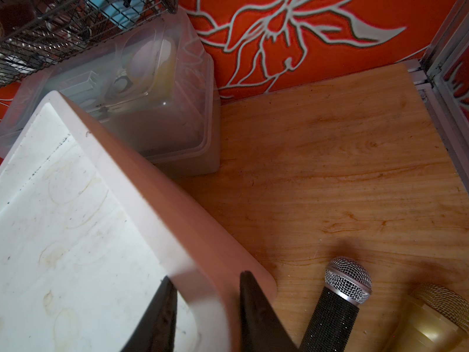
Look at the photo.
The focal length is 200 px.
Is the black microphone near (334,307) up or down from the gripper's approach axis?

Down

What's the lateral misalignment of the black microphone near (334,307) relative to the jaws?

Right: 156 millimeters

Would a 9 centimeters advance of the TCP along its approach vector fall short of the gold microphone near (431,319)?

Nope

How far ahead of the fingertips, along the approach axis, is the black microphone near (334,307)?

Approx. 88 millimeters

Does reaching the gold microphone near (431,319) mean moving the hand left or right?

Right

